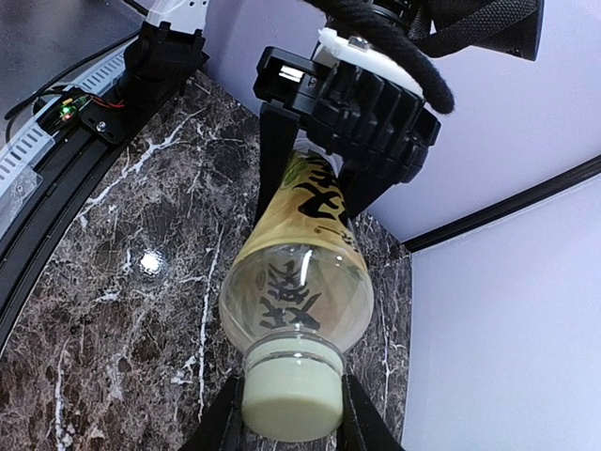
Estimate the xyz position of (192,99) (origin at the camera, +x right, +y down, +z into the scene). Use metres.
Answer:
(-0.170, -0.219, 0.508)

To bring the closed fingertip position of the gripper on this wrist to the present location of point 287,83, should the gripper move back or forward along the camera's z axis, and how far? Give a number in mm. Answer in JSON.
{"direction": "forward", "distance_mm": 52}

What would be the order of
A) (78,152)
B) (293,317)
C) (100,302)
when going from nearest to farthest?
(293,317) → (100,302) → (78,152)

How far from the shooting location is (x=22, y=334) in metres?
0.232

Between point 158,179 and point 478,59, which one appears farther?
point 478,59

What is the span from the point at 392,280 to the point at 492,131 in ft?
1.345

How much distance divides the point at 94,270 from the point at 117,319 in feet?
0.203

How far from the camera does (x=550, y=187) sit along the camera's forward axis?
606 millimetres

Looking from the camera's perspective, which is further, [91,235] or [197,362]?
[197,362]

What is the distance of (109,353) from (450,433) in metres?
0.638

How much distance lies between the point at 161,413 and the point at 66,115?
0.393 metres

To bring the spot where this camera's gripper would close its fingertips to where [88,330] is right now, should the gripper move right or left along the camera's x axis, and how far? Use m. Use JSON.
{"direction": "left", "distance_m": 0.218}

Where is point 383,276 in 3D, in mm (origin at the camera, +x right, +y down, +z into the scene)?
(209, 115, 707)

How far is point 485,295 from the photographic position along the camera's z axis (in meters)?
0.642

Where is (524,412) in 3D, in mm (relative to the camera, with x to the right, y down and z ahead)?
(441, 352, 428)

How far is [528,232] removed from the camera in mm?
629

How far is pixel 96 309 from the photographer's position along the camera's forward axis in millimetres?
300

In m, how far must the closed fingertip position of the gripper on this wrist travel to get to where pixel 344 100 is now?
0.122

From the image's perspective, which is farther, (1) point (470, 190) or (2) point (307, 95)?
(1) point (470, 190)

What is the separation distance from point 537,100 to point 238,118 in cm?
60.0

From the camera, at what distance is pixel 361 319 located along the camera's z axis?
0.351ft

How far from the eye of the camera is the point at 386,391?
575 millimetres

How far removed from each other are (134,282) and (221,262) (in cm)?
12.8

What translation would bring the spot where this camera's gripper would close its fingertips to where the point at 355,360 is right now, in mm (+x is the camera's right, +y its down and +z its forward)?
(116, 194, 454)

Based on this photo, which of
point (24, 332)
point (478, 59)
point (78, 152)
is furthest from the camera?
point (478, 59)

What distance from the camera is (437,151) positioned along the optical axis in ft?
2.097

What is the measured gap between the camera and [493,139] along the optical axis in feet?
1.903
